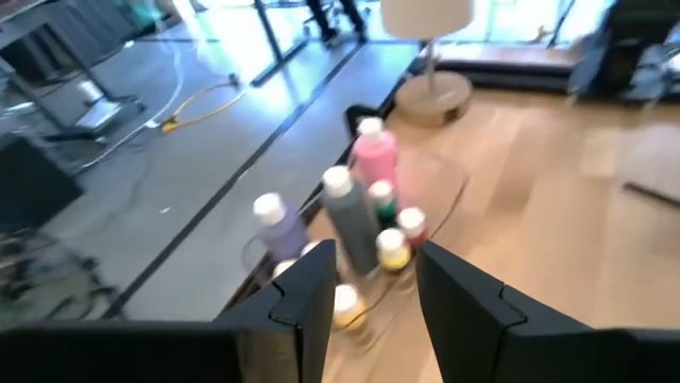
In the direction the gripper is pointing, how far off is the pale cap at column 370, row 126 in inches? A rough figure will do. Leave out the unit. 12
